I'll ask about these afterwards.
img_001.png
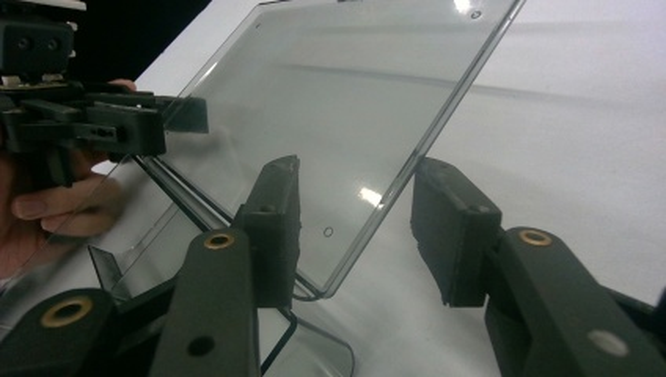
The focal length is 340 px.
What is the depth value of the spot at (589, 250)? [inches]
4.1 inches

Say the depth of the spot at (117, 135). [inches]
6.9 inches

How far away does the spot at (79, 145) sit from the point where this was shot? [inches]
7.2 inches

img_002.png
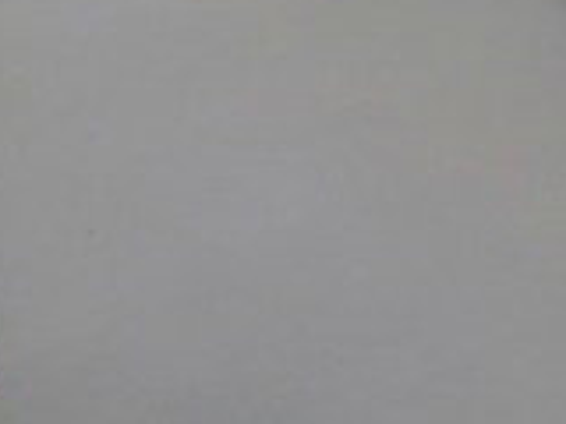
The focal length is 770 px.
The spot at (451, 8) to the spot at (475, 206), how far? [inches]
6.5 inches

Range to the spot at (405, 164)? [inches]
9.9 inches

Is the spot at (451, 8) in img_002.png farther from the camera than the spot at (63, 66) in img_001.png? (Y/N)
Y

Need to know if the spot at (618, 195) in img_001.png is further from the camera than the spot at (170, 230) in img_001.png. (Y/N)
N

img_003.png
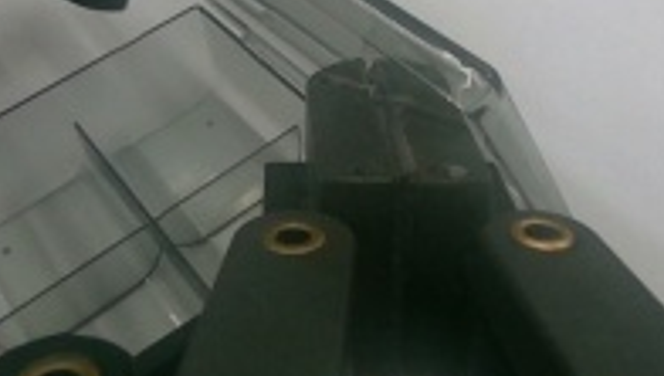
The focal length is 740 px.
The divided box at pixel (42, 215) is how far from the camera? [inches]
10.8 inches

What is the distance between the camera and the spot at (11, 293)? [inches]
10.0 inches

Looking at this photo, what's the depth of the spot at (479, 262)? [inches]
2.9 inches

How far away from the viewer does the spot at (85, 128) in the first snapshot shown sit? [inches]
7.0 inches

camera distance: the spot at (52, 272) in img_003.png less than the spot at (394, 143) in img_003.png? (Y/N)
N

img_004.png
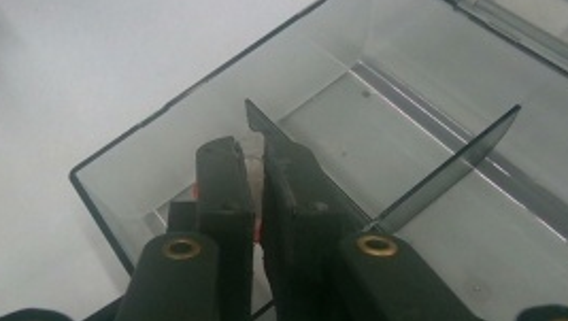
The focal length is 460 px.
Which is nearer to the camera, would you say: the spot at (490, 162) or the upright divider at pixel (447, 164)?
the upright divider at pixel (447, 164)

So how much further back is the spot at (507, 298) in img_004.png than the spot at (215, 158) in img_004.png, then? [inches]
2.0 inches

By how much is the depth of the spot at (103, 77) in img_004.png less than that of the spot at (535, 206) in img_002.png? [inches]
1.3 inches

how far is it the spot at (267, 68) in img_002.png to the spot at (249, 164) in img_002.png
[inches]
2.7 inches

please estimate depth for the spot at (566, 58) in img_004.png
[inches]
5.3 inches

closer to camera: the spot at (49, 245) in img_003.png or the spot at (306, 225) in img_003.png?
the spot at (306, 225) in img_003.png

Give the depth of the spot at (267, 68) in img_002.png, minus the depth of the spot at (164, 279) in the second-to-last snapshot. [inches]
2.1 inches

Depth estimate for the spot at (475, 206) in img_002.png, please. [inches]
9.2 inches

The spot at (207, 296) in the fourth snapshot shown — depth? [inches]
2.4 inches

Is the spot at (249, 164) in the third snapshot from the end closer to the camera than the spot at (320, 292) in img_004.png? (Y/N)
N

